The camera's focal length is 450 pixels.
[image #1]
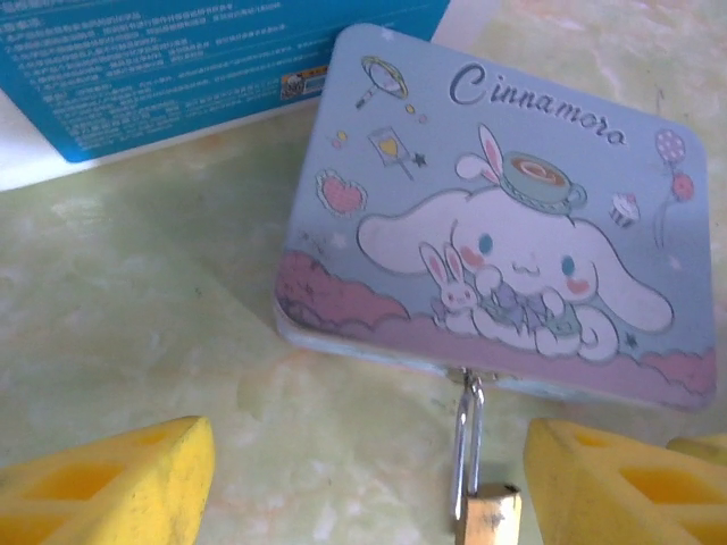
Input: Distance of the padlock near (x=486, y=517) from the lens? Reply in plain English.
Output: The padlock near (x=486, y=517) sits about 0.196 meters away.
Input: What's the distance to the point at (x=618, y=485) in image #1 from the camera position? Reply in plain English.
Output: It's 0.065 meters away.
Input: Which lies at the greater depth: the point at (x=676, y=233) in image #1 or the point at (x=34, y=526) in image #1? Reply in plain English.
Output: My answer is the point at (x=676, y=233) in image #1.
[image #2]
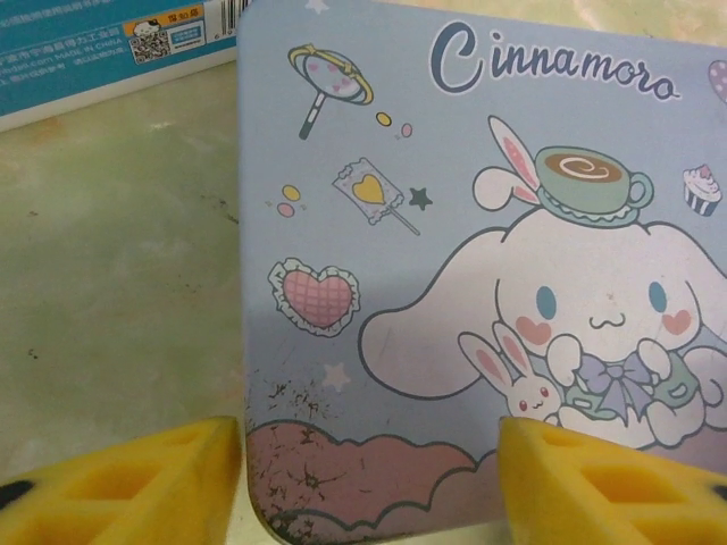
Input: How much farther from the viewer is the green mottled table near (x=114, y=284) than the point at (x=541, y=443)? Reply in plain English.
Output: Roughly 0.078 meters farther from the camera.
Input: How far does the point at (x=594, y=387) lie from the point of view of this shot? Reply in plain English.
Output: The depth is 0.106 meters.
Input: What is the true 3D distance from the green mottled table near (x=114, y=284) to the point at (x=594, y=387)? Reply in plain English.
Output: 0.152 meters or so.
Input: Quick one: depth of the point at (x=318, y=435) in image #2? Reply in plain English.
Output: 0.089 meters from the camera.
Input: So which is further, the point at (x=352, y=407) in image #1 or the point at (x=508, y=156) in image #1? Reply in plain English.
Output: The point at (x=352, y=407) in image #1 is further.
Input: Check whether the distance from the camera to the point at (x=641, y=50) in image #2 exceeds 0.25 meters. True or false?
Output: false
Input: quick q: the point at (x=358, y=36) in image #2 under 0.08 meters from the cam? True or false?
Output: false
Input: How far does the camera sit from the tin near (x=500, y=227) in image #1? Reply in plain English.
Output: About 0.170 meters.
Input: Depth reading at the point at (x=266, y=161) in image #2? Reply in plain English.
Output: Depth: 0.101 meters.
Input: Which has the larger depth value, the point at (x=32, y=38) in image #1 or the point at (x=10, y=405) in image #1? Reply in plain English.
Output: The point at (x=10, y=405) in image #1, I'd say.
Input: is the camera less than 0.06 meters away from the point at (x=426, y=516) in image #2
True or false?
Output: false
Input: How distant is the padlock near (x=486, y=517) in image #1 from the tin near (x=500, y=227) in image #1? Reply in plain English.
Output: Roughly 0.128 meters.
